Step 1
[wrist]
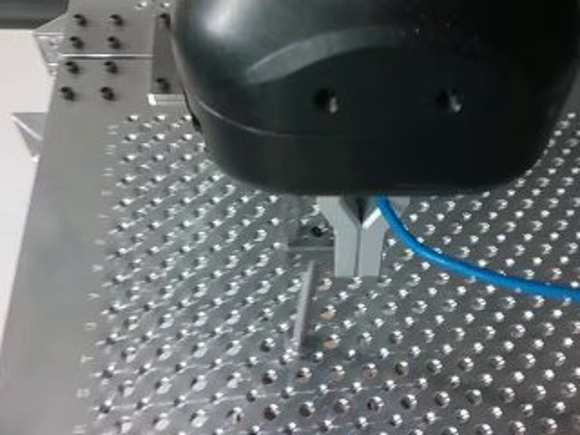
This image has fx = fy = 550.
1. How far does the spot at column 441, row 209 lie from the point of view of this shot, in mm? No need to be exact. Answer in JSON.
{"value_mm": 398}
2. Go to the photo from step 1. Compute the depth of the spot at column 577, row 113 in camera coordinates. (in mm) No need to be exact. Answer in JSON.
{"value_mm": 463}
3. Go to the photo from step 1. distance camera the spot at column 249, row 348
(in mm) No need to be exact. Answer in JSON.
{"value_mm": 330}
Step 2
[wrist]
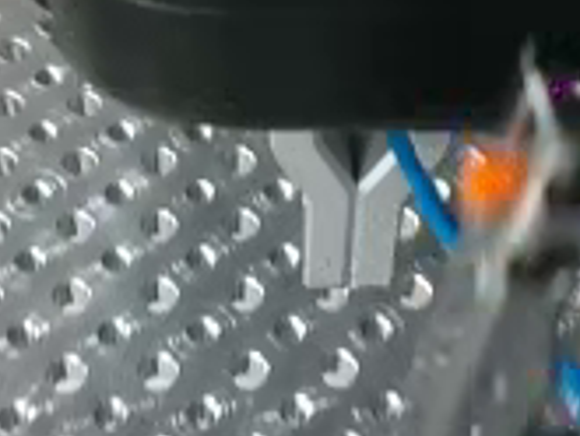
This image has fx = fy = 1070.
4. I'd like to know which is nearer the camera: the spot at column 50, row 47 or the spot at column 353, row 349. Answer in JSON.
{"value": "spot at column 353, row 349"}
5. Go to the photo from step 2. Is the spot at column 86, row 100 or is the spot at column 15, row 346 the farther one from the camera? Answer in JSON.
{"value": "spot at column 86, row 100"}
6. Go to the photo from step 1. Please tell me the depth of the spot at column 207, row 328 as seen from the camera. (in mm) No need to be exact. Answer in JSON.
{"value_mm": 337}
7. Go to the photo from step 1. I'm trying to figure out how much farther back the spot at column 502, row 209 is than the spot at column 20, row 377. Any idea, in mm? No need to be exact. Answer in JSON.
{"value_mm": 85}
